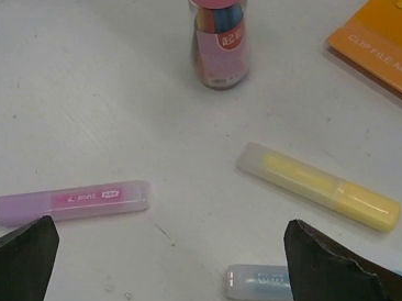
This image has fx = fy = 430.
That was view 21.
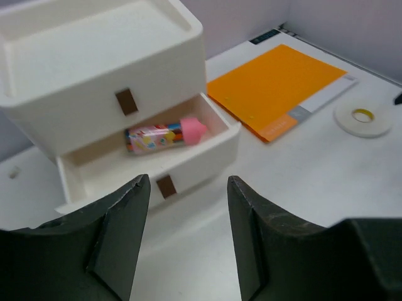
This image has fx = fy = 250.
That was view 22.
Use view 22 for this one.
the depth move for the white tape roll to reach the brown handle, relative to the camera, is closer
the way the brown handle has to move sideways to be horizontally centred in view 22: right.
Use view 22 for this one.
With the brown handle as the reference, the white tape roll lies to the right in the picture.
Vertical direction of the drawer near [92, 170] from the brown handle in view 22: down
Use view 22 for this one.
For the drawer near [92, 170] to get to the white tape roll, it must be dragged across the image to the right.
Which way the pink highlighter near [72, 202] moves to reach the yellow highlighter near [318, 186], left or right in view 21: right.
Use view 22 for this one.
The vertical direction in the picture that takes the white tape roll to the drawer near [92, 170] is down.
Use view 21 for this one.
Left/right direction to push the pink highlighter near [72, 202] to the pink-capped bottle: right.
